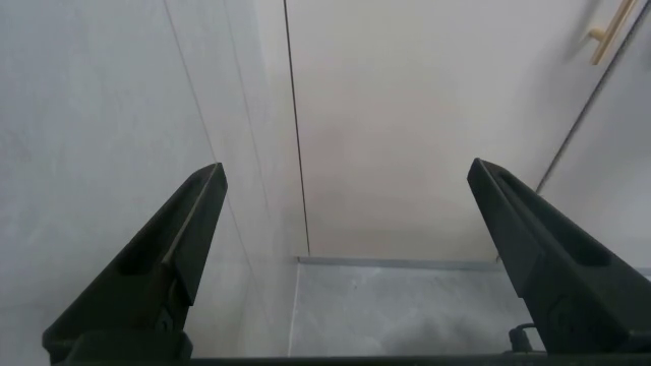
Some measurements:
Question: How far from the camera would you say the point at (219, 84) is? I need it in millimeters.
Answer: 269 millimeters.

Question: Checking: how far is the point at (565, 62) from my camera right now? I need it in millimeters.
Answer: 411 millimeters.

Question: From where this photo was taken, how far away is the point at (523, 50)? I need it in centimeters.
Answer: 38.9 centimeters.

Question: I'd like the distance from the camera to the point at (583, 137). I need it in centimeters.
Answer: 49.0 centimeters.

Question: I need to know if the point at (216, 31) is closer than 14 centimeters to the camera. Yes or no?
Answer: No.

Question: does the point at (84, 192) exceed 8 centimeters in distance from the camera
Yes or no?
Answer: Yes.

